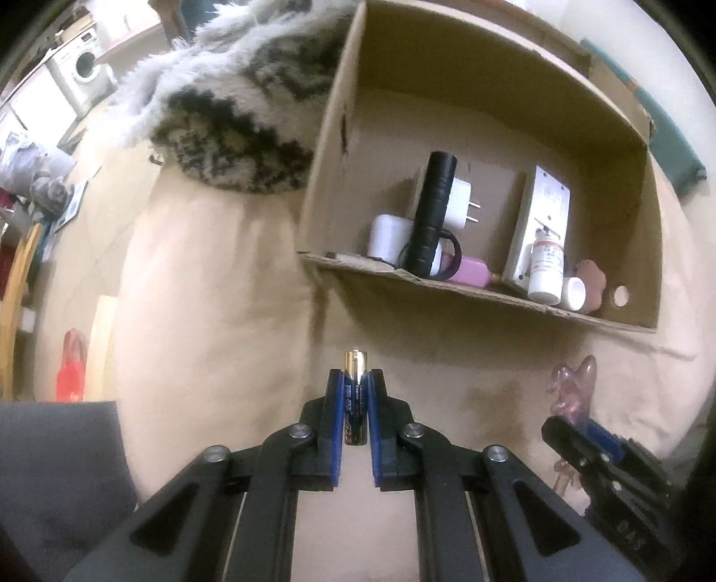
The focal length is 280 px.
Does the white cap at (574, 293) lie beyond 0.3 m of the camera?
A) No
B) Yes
A

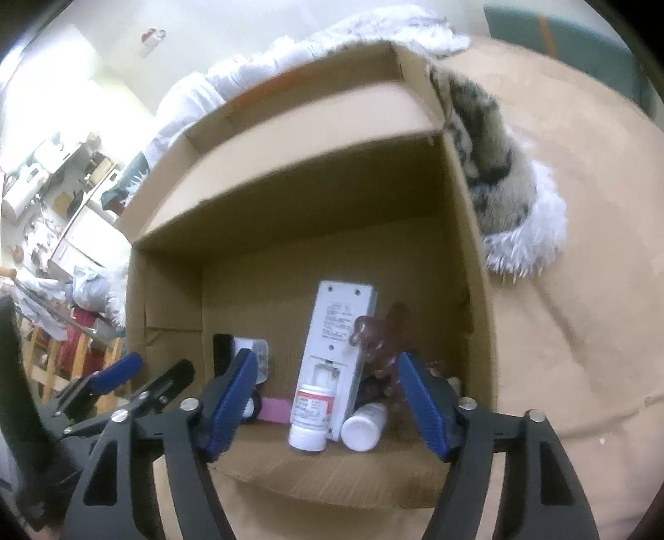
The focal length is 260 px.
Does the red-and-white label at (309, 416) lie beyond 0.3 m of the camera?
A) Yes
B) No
B

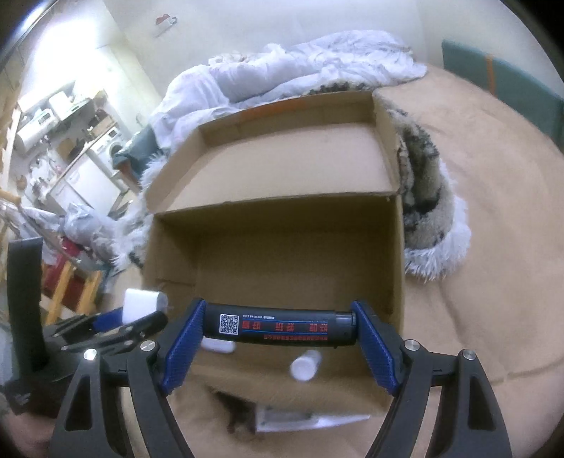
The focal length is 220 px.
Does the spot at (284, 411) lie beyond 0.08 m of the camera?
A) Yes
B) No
A

